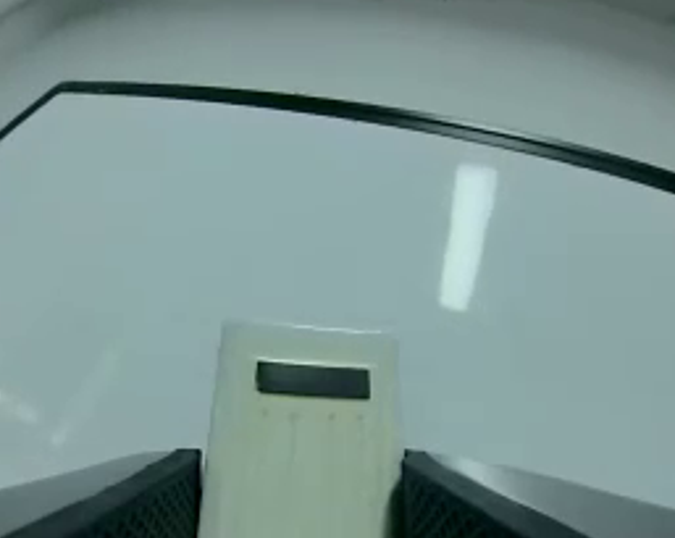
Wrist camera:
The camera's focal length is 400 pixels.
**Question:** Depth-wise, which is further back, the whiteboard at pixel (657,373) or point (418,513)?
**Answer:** The whiteboard at pixel (657,373)

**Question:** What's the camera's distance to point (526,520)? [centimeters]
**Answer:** 6.5 centimeters

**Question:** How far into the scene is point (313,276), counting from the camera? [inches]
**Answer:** 7.3 inches

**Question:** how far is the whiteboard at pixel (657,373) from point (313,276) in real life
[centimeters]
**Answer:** 15.8 centimeters

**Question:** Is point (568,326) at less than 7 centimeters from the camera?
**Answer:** No

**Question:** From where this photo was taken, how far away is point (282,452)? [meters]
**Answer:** 0.101 meters

